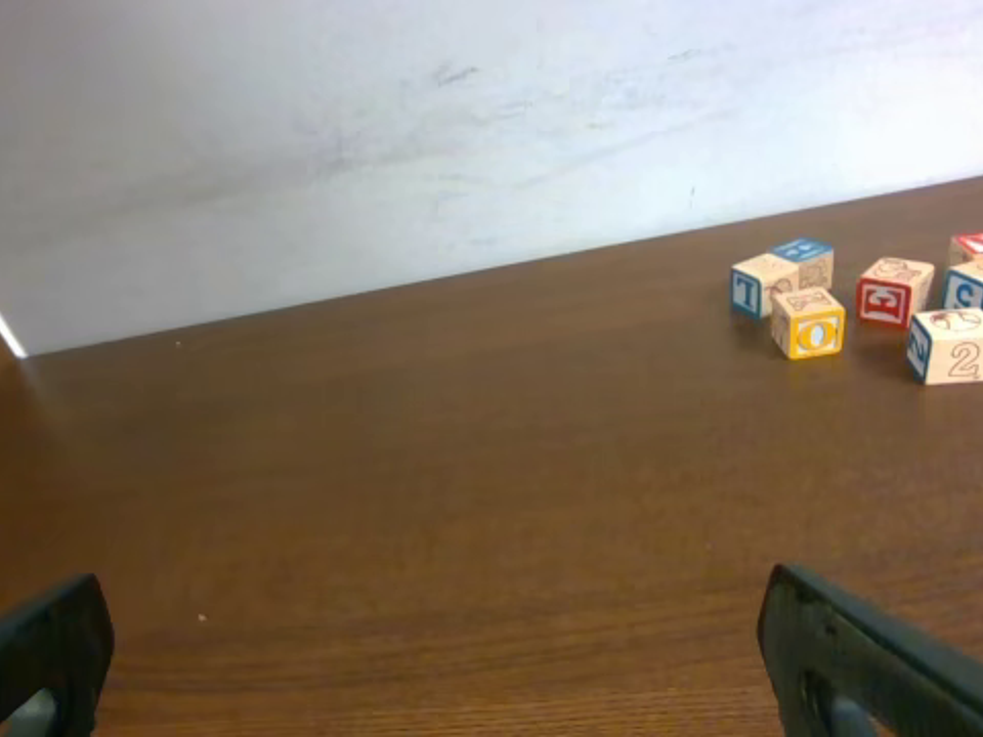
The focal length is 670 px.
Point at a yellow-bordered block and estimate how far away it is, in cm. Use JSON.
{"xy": [809, 316], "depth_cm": 38.1}
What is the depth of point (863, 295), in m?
0.405
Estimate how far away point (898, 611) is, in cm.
25.0
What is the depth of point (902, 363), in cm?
37.1
